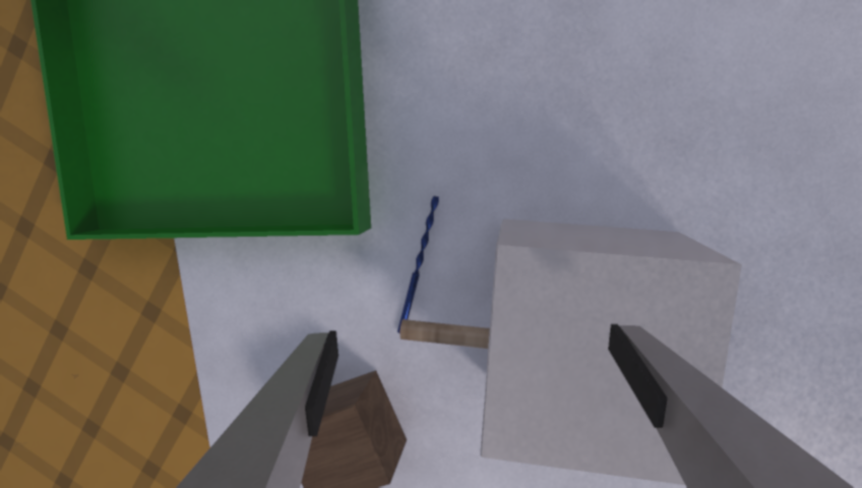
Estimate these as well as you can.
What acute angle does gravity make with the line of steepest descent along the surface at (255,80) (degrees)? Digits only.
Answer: 90
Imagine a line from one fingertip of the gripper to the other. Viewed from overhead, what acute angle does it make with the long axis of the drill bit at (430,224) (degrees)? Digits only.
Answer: 74
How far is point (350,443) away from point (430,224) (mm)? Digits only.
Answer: 84
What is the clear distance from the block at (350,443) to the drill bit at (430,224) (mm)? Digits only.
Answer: 19
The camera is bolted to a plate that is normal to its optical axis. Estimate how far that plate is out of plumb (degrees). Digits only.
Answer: 77
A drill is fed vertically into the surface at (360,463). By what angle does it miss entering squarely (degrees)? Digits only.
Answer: 0
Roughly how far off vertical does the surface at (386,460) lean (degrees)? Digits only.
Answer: 0
